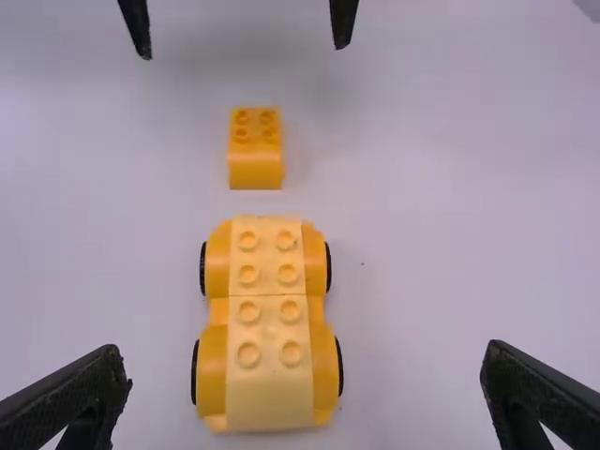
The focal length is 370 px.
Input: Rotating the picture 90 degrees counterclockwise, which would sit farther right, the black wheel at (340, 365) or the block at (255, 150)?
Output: the black wheel
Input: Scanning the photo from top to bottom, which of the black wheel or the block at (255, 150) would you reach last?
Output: the black wheel
